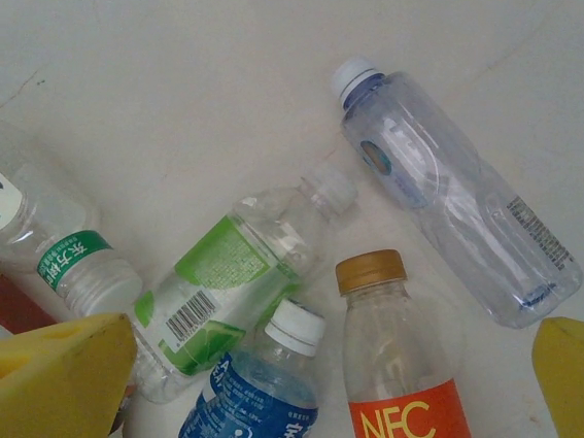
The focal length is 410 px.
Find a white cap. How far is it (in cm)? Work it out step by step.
Location: (294, 327)
Opposite edges: (274, 315), (319, 340)
Size in the image = sqrt((319 - 274)^2 + (340 - 315)^2) = 51 px
Actual size ≈ 2.8 cm
Depth = focal length * actual size / size in the image = 410 * 2.8 / 51 = 22.5 cm
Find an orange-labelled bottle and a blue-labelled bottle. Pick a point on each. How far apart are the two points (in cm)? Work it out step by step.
Orange-labelled bottle: pixel (402, 391), depth ≈ 19.4 cm
Blue-labelled bottle: pixel (488, 236), depth ≈ 21.1 cm
Difference across the image ≈ 8.7 cm
Depth difference = 21.1 - 19.4 = 1.7 cm
Total distance = sqrt(difference across the image^2 + depth difference^2) = sqrt(8.7^2 + 1.7^2) = 8.9 cm
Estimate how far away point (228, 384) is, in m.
0.200
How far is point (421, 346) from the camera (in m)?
0.209
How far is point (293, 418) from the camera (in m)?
0.197
